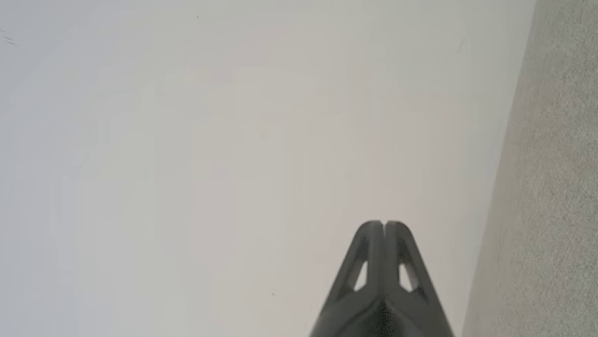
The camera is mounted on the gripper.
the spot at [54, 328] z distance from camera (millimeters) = 896
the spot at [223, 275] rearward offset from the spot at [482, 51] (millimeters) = 236
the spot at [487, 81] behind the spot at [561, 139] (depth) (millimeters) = 345
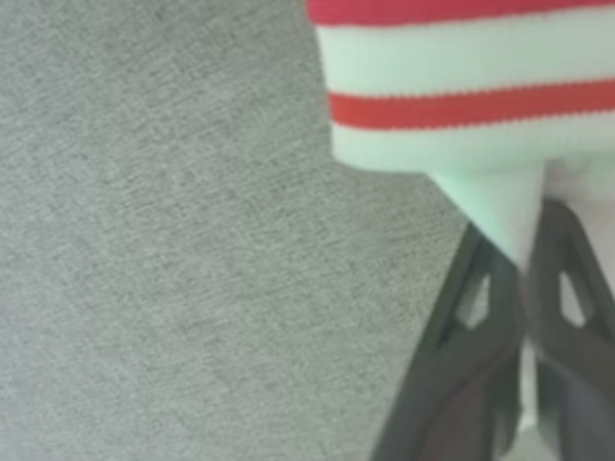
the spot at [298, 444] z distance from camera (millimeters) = 230
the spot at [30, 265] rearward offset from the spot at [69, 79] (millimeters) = 48
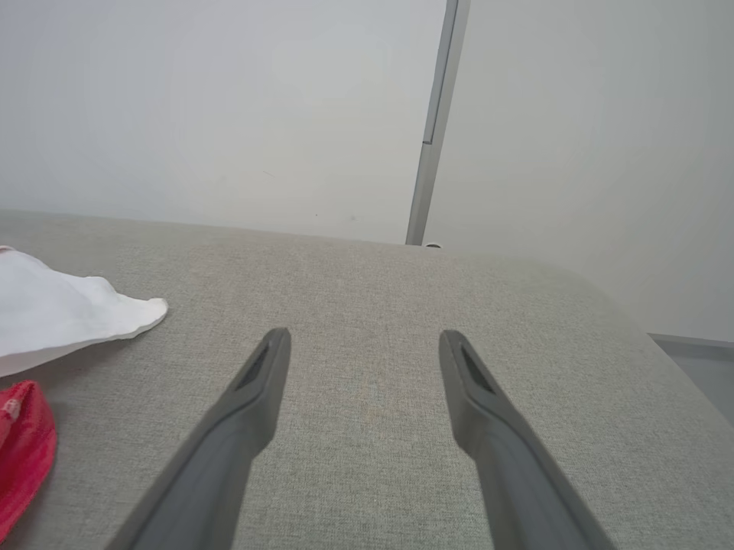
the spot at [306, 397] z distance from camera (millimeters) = 232
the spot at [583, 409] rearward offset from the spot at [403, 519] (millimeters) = 80
